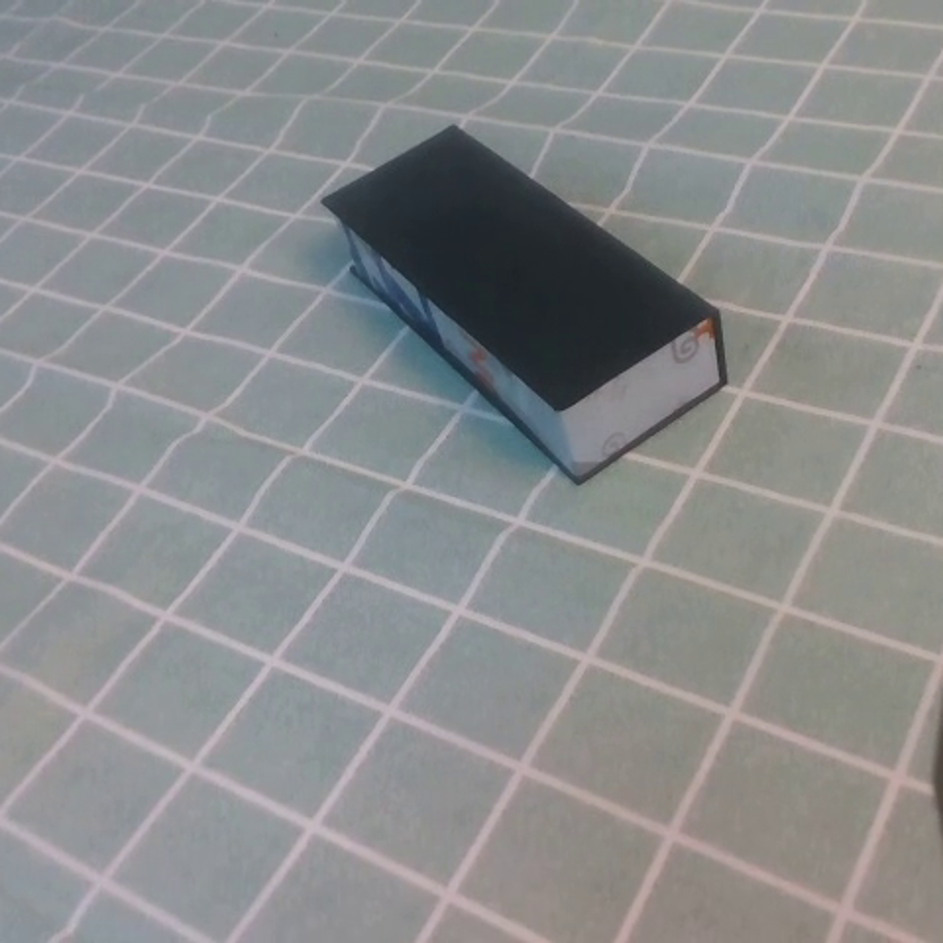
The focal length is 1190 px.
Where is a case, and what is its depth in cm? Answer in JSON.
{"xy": [527, 297], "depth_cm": 43.0}
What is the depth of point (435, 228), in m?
0.464
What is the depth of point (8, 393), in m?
0.499
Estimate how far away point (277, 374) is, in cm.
47.9
